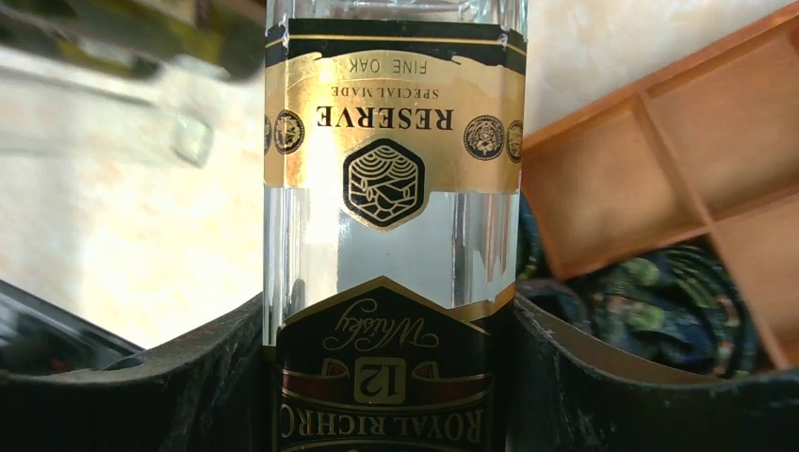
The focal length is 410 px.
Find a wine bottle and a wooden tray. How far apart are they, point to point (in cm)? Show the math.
Wine bottle: pixel (392, 121), depth ≈ 8.7 cm
Wooden tray: pixel (661, 169), depth ≈ 26.0 cm
Offset across the image ≈ 17.1 cm
Depth offset = 26.0 − 8.7 = 17.3 cm
Straight-line distance = √(offset across the image² + depth offset²) = √(17.1² + 17.3²) = 24.3 cm
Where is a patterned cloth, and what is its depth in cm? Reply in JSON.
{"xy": [659, 303], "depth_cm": 21.3}
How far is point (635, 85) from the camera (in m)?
0.23
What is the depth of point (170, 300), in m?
0.47
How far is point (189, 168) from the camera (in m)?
0.45
